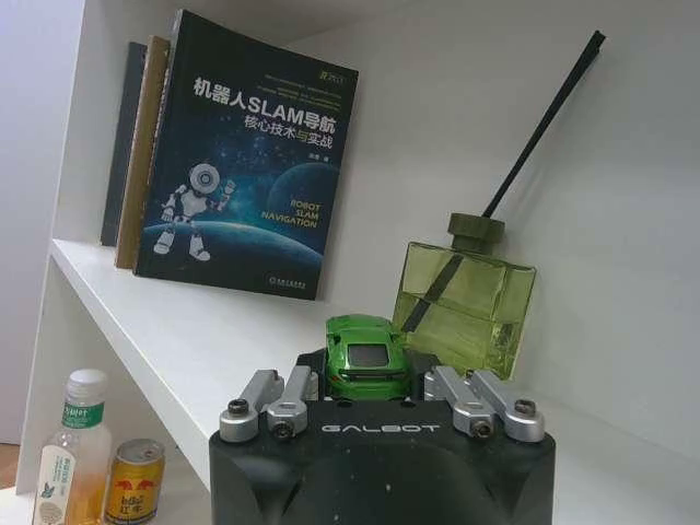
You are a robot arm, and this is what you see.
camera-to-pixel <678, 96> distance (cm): 24.0
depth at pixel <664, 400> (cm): 23.8
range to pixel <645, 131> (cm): 25.1
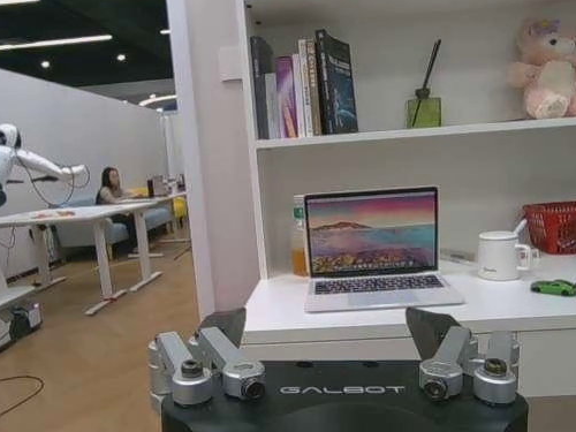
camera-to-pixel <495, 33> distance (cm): 116.6
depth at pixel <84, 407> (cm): 198.1
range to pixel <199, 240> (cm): 121.0
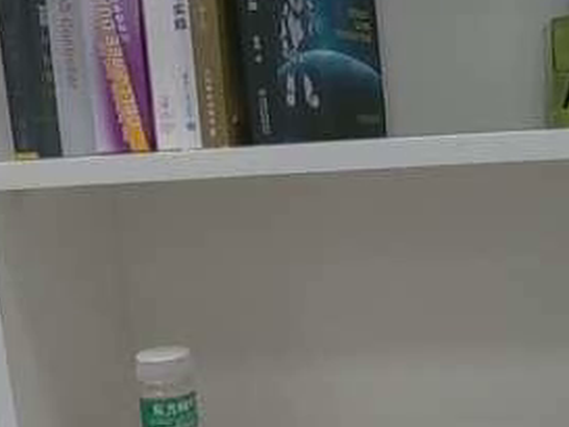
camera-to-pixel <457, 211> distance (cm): 70.9
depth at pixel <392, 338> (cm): 72.7
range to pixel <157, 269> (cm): 75.1
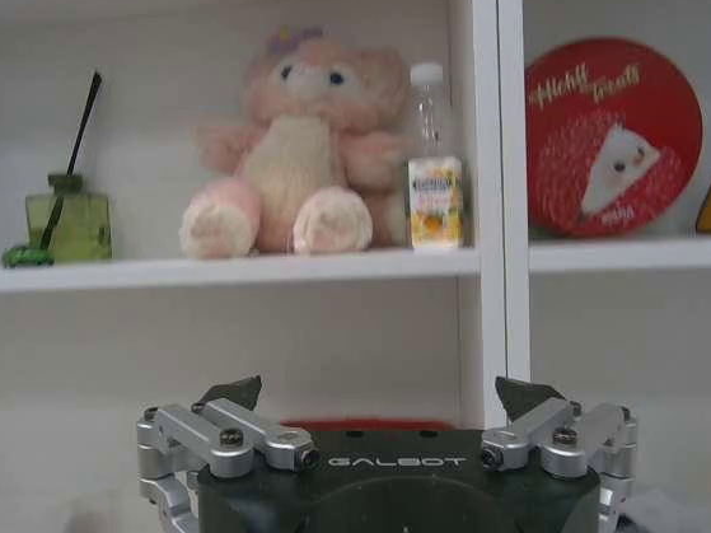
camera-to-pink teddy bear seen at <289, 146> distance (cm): 51.0
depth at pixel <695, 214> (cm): 56.2
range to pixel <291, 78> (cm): 52.1
